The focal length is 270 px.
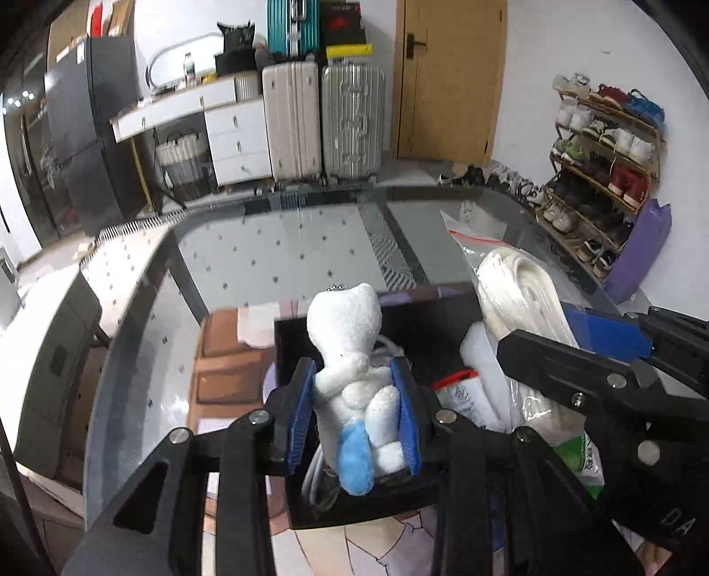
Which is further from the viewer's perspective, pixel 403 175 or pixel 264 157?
pixel 403 175

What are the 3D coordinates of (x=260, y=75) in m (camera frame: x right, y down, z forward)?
(-0.489, -1.163, 1.038)

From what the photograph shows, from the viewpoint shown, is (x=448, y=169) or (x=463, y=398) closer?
(x=463, y=398)

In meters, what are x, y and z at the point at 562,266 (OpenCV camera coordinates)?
(0.326, -0.044, 0.330)

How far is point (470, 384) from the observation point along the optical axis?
177 millimetres

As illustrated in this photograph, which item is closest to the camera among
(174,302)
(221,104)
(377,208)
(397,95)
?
(174,302)

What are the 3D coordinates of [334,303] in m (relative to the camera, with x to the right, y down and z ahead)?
(-0.008, 0.004, 0.128)

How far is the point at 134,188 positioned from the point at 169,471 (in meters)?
2.086

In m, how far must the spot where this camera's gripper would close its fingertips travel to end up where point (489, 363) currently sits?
0.116

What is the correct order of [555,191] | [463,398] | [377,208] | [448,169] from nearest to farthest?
[463,398] → [377,208] → [555,191] → [448,169]

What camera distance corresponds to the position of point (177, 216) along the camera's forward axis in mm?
1333

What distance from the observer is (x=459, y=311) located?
0.185m

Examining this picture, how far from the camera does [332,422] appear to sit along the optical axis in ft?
0.324

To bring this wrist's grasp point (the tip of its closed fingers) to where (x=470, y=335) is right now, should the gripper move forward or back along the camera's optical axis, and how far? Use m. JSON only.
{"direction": "forward", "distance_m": 0.071}

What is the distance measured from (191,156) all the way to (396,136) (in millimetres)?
1452

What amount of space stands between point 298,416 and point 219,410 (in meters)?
0.143

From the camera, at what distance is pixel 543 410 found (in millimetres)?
79

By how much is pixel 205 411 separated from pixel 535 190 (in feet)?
6.419

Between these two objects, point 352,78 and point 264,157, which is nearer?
point 352,78

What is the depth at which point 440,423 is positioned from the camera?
0.236ft

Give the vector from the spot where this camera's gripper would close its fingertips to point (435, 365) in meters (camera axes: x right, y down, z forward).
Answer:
(0.067, 0.023, 0.077)

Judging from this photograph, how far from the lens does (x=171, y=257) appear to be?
368 millimetres

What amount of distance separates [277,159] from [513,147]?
1770 mm

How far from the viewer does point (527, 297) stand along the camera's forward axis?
9.3cm

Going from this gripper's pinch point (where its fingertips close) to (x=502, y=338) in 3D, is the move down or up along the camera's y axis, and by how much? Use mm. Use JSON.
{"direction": "up", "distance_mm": 18}

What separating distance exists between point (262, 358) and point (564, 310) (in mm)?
219

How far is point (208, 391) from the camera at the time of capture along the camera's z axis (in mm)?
193
